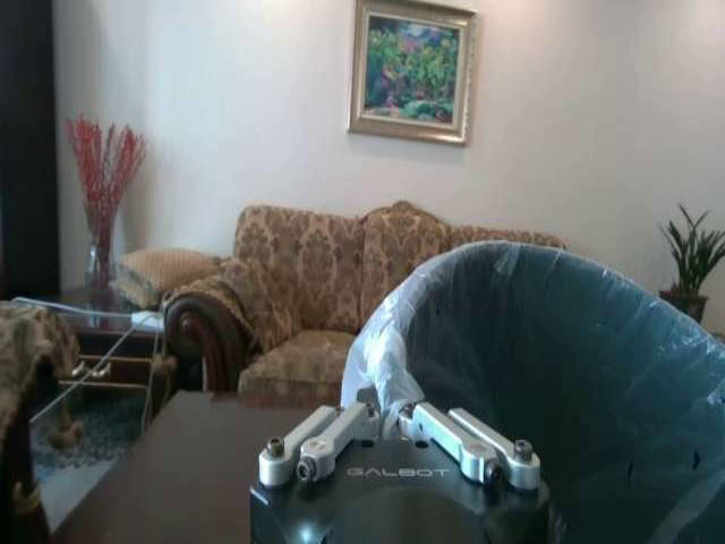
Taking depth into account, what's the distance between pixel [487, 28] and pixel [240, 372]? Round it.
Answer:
About 2.26 meters.
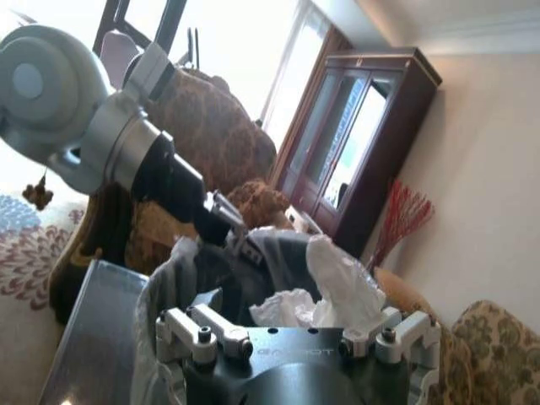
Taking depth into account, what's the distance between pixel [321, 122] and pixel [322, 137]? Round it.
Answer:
About 0.22 meters.
